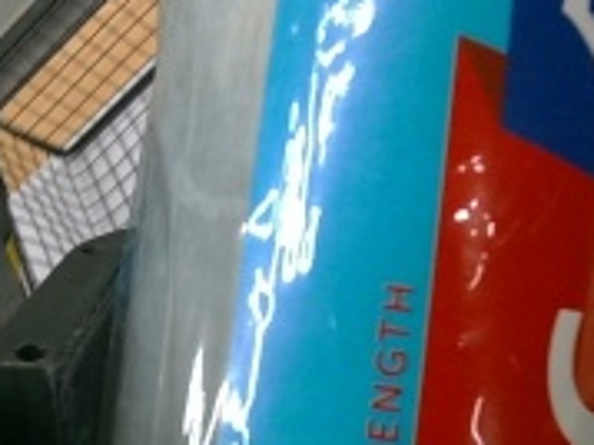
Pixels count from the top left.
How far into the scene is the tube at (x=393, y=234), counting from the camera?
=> ~61 mm
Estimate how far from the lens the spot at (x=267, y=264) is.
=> ~63 mm
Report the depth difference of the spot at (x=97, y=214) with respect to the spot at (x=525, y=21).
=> ~346 mm
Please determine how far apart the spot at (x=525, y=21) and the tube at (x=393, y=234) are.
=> ~22 mm
